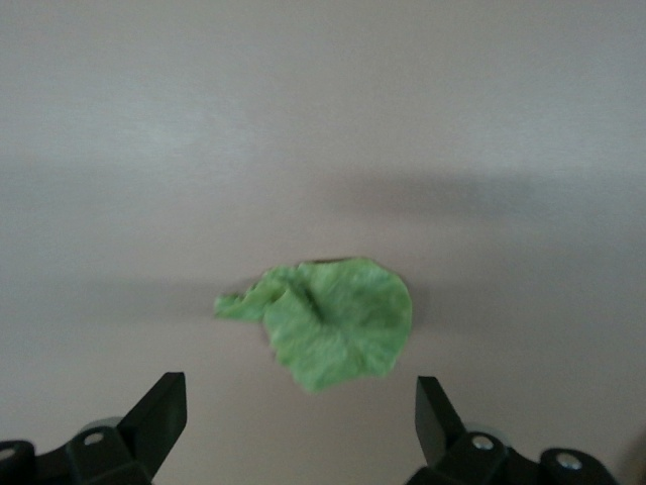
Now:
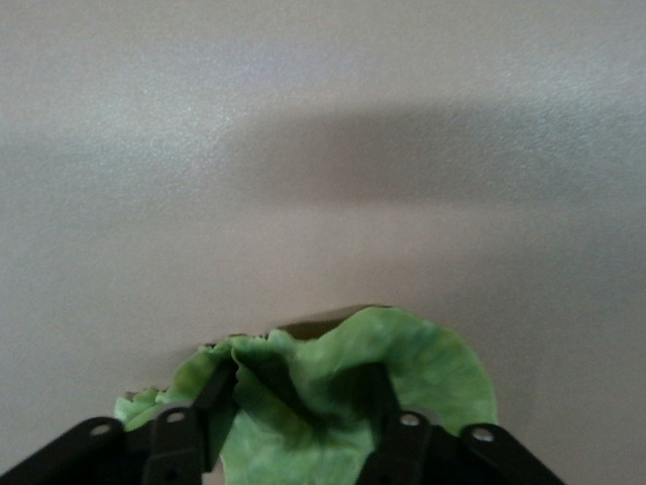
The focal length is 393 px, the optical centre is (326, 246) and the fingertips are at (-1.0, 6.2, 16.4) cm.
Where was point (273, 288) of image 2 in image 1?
[303, 244]
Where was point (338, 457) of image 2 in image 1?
[329, 330]
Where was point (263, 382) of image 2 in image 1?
[296, 295]
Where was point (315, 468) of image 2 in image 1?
[317, 335]
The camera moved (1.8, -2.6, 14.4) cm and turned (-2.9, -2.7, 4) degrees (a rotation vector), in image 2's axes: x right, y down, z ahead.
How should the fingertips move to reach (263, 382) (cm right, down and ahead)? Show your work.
Match in image 1: (296, 295)
Lens distortion: small
Without the rotation = (296, 295) rotated by (2.9, 2.7, -4) degrees = (317, 276)
Shift in y = 276 - 382 = -106 px
Pixels from centre = 276 - 246 = 30 px
Depth = (focal length * move down - pixels from centre * move ahead) / shift = (393 * (-2.6) - 30 * 14.4) / (-106) = (-1021.8 - 432) / (-106) = -1453.8 / (-106) = 13.7 cm
Right of the camera = (x - centre x) * depth / focal length = (263 - 326) * 13.7 / 393 = -2.2 cm
Down from the camera = (y - centre y) * depth / focal length = (382 - 246) * 13.7 / 393 = 4.7 cm
From the fingertips = (right, down, depth) - fingertips = (-2.2, 4.7, 13.7) - (-1.0, 6.2, 16.4) = (-1.2, -1.5, -2.7) cm
Between the fingers? maybe
